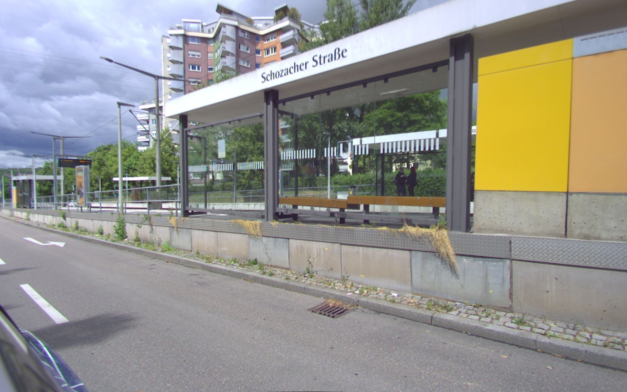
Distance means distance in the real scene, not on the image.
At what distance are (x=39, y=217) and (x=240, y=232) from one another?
2287 centimetres

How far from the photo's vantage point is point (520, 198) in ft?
12.0

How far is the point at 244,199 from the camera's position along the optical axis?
39345 millimetres

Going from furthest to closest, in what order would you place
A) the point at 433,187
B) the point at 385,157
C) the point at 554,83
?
1. the point at 385,157
2. the point at 433,187
3. the point at 554,83

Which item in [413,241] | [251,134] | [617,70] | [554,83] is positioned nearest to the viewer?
[617,70]

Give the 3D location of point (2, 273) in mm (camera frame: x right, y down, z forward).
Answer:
(-6485, 1617, 6889)

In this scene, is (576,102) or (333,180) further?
(333,180)

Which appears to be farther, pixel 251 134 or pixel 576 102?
pixel 251 134

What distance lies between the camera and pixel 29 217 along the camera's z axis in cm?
2526

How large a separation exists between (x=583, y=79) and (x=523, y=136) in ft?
2.37

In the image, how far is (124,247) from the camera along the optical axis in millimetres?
10047

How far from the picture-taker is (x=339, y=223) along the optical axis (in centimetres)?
556

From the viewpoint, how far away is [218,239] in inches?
296

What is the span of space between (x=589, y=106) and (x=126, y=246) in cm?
1106

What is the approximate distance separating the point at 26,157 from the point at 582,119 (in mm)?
82223

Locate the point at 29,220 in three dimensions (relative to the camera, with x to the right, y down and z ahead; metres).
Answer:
(-21.56, 1.91, 25.16)

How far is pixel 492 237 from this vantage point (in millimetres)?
3803

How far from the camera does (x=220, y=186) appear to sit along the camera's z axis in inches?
1984

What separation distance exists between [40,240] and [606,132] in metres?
17.1

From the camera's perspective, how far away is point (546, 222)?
3.55m

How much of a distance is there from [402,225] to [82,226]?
1553 cm

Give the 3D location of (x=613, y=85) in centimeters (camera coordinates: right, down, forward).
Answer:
(293, -102, 313)

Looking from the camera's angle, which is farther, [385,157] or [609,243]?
[385,157]
